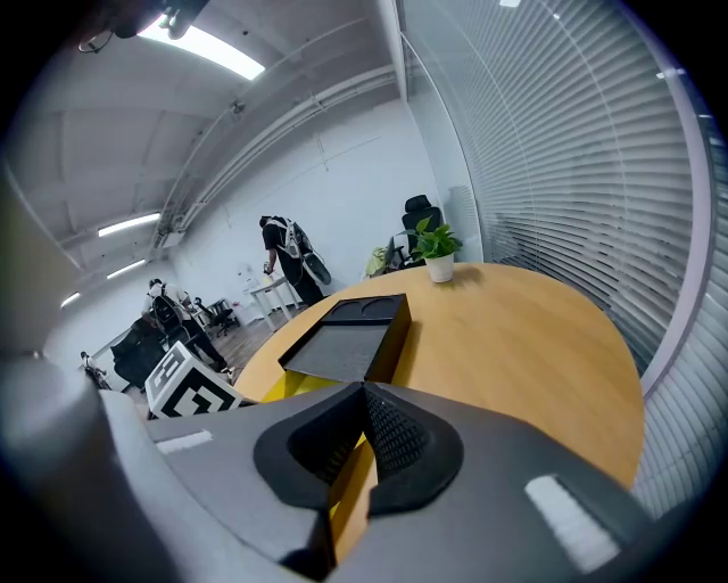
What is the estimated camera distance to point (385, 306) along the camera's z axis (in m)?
0.38

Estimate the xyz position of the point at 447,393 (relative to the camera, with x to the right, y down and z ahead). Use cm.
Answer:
(12.6, 15.2, 22.5)

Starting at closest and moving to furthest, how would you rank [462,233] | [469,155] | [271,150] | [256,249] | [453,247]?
[453,247], [469,155], [462,233], [271,150], [256,249]

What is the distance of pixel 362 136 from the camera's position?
1.88 metres

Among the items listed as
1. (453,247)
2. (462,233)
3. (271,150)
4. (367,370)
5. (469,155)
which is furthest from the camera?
(271,150)

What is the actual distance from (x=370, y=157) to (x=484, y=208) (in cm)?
189.1

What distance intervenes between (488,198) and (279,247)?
193.8 centimetres

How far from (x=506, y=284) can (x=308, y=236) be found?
2.77 m

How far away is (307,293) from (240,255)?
90.53 inches

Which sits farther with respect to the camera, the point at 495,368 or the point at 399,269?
the point at 399,269

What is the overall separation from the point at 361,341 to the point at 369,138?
8.814 ft

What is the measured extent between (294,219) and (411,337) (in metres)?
2.88

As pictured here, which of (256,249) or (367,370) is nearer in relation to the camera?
(367,370)

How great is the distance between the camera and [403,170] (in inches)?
77.03

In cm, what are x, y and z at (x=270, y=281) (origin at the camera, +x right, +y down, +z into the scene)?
(-130.4, -15.4, 220.6)

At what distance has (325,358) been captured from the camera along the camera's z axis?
301 millimetres

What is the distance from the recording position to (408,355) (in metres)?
0.33

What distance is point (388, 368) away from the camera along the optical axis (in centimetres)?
27.4

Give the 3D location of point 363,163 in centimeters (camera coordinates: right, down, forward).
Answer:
(-1.3, -178.3, 204.1)

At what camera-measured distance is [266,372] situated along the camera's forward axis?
1.335ft

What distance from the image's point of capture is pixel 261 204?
2609 millimetres

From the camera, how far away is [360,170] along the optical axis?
2.09 meters

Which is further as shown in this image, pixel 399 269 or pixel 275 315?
pixel 275 315
